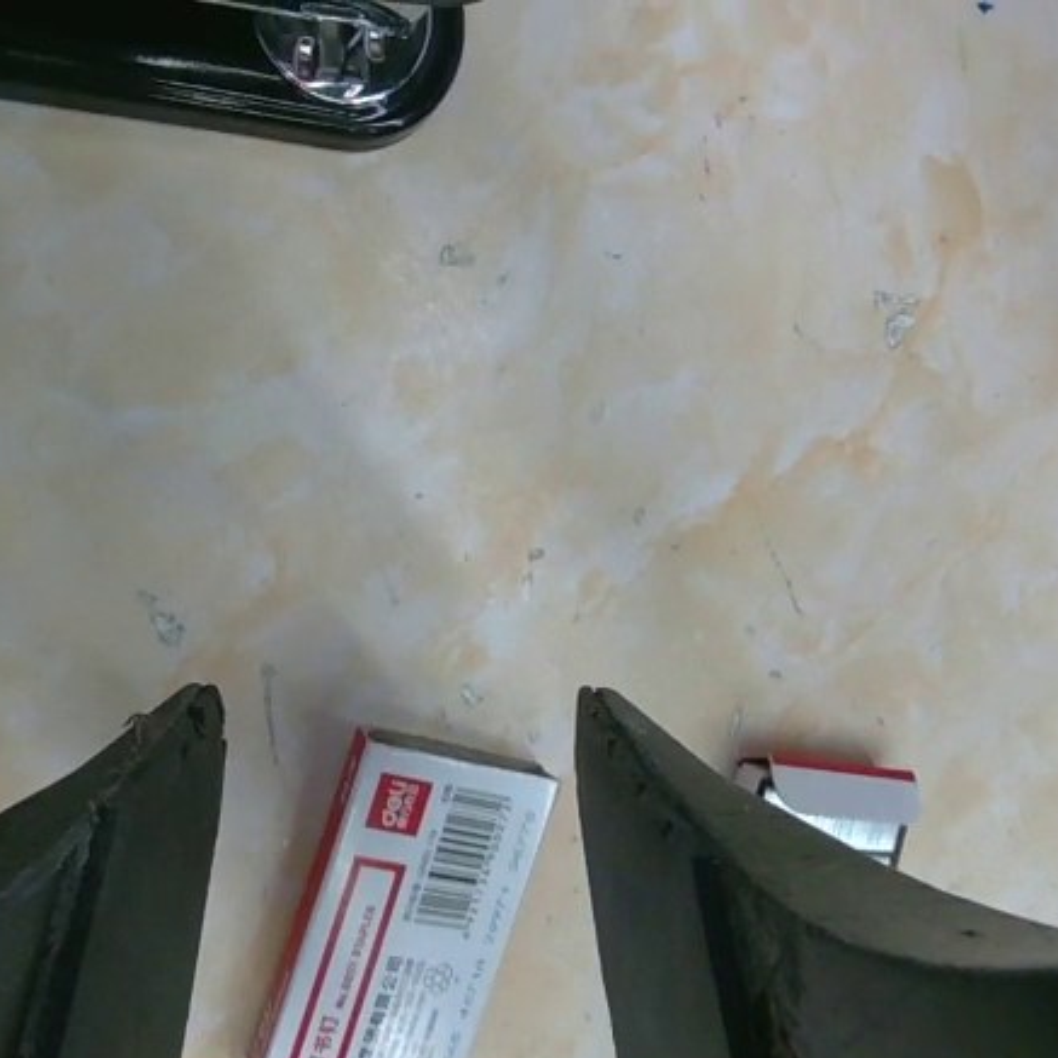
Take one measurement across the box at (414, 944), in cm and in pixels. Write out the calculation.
Real size ≈ 3.8 cm
Edge pixels: (300, 907), (494, 971)
Size in the image = √((494 - 300)² + (971 - 907)²) = 204 px
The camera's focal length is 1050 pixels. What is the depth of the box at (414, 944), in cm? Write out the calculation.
Depth = focal length × real size / size in the image = 1050 × 3.8 / 204 = 19.6 cm
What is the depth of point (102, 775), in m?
0.109
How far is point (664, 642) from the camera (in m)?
0.204
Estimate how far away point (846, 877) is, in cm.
8.3
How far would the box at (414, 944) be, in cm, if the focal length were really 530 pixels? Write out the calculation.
Depth = focal length × real size / size in the image = 530 × 3.8 / 204 = 9.9 cm
